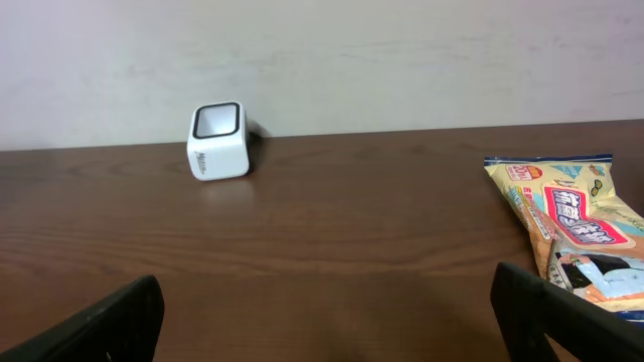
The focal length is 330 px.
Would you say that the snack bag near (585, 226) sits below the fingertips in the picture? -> no
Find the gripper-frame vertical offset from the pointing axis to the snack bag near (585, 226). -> down 9.9 centimeters
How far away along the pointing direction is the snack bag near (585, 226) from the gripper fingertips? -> 19.4 centimeters
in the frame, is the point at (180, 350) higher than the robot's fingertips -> no
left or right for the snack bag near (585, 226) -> right
